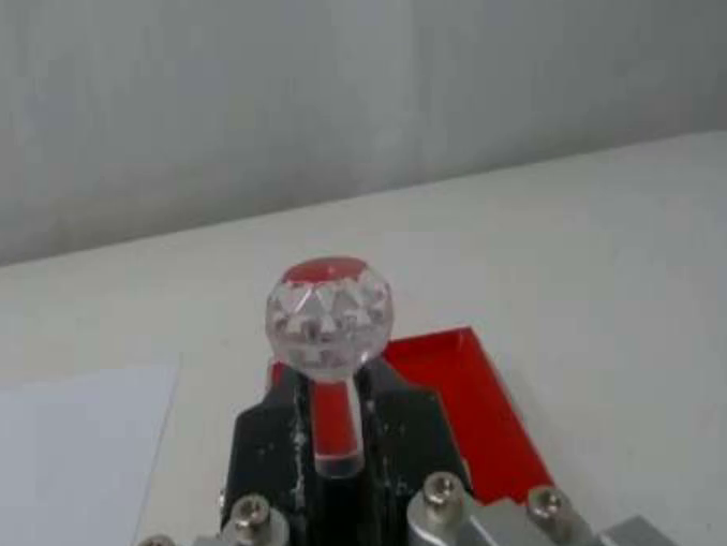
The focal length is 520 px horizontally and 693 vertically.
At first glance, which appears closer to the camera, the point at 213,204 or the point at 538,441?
the point at 538,441

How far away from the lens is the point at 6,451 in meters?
0.21

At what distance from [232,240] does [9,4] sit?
0.23 meters

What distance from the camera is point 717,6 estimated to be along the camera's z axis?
0.47 m

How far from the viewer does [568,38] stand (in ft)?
1.50

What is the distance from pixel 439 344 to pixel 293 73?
26.3 centimetres

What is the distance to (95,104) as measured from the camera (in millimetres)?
413

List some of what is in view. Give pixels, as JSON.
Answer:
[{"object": "stamp", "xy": [331, 352]}]

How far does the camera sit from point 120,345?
0.27 meters

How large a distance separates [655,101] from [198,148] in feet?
1.29

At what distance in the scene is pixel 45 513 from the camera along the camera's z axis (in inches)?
7.07

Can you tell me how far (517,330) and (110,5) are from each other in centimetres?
35.4

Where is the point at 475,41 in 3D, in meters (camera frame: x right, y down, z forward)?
(0.090, -0.142, 0.446)

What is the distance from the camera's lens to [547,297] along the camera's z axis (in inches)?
10.89

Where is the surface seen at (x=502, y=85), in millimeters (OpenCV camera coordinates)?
(115, -118, 459)

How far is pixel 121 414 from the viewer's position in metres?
0.23

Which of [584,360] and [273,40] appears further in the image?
[273,40]

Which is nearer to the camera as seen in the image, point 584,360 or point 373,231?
point 584,360
